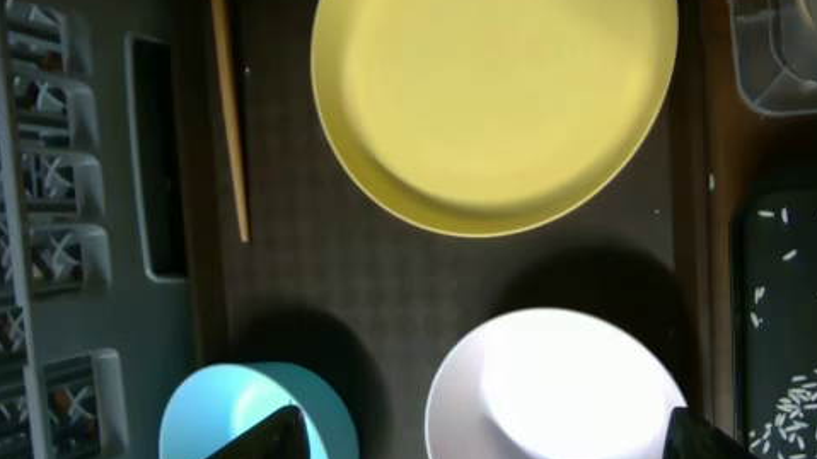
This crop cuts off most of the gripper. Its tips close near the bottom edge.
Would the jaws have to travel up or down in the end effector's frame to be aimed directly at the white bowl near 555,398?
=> down
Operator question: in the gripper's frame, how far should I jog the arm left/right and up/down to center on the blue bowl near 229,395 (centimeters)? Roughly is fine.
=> left by 15 cm, down by 15 cm
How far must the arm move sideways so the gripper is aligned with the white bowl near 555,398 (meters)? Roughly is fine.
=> right by 0.04 m
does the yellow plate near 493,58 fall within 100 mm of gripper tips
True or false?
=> false
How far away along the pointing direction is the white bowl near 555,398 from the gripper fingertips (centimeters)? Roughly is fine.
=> roughly 16 cm
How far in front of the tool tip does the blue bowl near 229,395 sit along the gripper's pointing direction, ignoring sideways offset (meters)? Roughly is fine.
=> roughly 0.20 m
